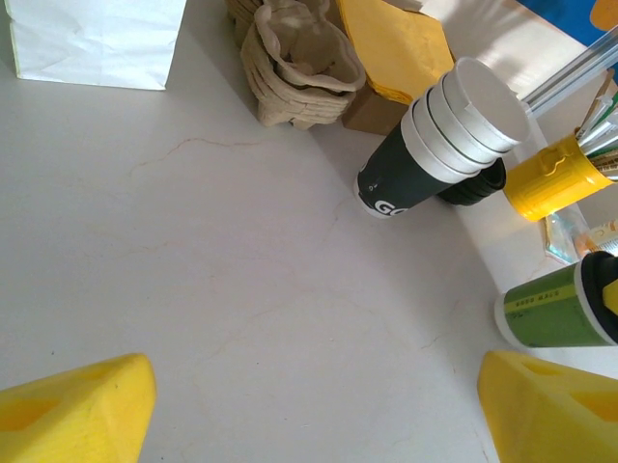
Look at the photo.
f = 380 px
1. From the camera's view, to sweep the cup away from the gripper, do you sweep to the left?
No
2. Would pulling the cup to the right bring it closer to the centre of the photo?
No
